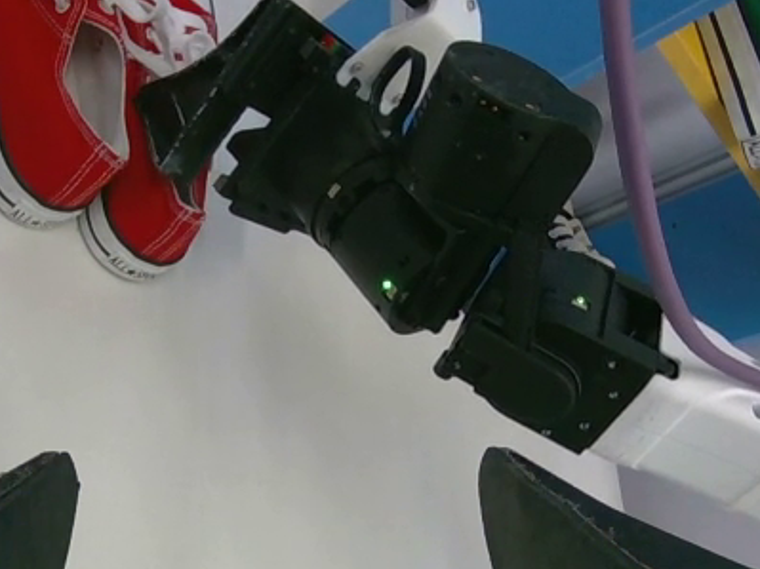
If the yellow board at pixel (x=682, y=48) were shoved to the left across the picture, would it head toward the middle or the edge?
the middle
If this photo were flipped vertically, would the red shoe at pixel (x=35, y=21) appear on the right or left side of the gripper?
left
